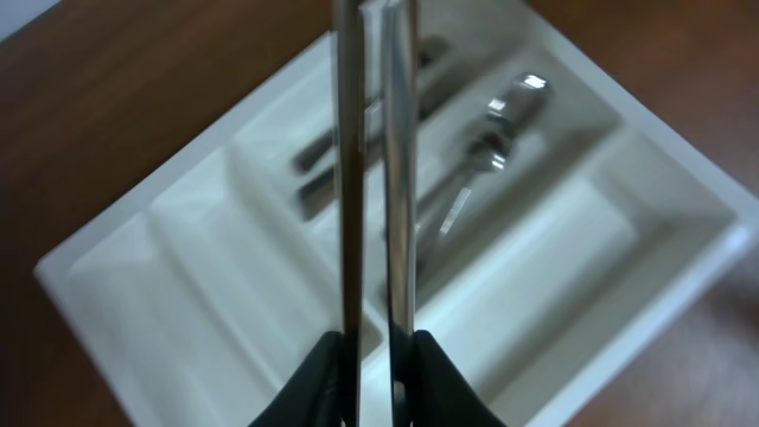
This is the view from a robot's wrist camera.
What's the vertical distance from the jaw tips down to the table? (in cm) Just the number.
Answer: 22.8
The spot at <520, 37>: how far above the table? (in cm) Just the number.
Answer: 4.5
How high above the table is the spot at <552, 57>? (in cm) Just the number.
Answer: 4.7
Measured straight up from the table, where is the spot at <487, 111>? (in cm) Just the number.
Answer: 1.9
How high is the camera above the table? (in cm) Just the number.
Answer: 32.8
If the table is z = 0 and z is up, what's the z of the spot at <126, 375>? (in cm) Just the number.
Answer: 4.7
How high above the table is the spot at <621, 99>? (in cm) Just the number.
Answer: 4.9
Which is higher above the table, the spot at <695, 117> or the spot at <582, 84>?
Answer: spot at <582, 84>
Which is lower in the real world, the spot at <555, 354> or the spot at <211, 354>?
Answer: spot at <211, 354>
